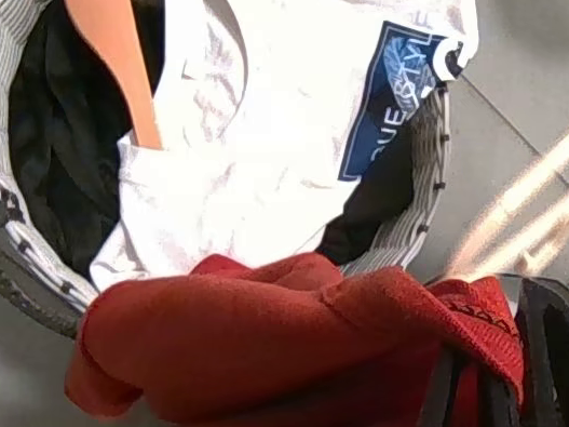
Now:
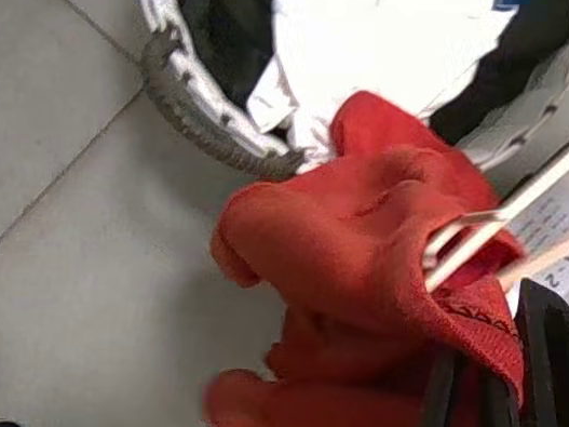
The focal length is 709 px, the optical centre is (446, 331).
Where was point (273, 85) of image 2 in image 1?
[118, 251]
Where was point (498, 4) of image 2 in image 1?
[343, 175]
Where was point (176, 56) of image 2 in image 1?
[12, 225]
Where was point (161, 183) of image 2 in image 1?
out of view
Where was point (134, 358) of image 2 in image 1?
out of view
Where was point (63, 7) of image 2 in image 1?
out of view
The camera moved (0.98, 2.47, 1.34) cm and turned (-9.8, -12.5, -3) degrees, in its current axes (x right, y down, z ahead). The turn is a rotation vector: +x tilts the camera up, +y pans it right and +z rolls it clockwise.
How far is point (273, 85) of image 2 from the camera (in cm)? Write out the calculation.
In image 1: (118, 251)
Lens distortion: small
Corrected for the turn = (118, 251) rotated by (9.8, 12.5, 3) degrees = (291, 122)
Disparity in y = 122 - 85 = 37 px
Pixels from centre = 122 - 331 = -209 px
Depth = (focal length * move down - pixels from centre * move ahead) / disparity = (709 * 2.47 - (-209) * 1.34) / 37 = (1751.23 - (-280.06)) / 37 = 2031.29 / 37 = 54.9 cm
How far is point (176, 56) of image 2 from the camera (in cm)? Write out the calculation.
In image 1: (12, 225)
Lens distortion: small
Corrected for the turn = (12, 225) rotated by (9.8, 12.5, 3) degrees = (198, 96)
Disparity in y = 96 - 56 = 40 px
Pixels from centre = 96 - 331 = -235 px
Depth = (focal length * move down - pixels from centre * move ahead) / disparity = (709 * 2.47 - (-235) * 1.34) / 40 = (1751.23 - (-314.9)) / 40 = 2066.13 / 40 = 51.7 cm
